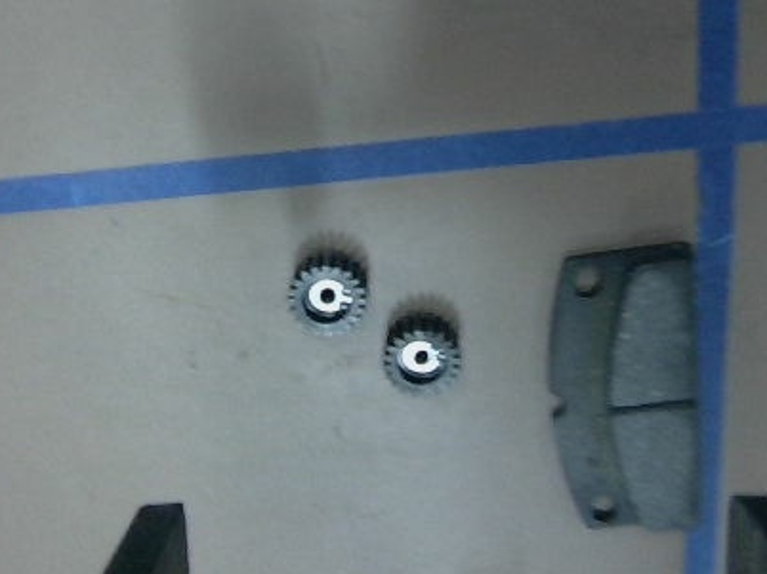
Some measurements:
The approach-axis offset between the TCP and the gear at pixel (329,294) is 8.8 centimeters.
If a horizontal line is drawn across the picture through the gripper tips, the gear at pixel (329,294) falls above it.
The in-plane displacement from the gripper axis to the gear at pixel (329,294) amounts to 2.8 centimeters left and 2.2 centimeters up.
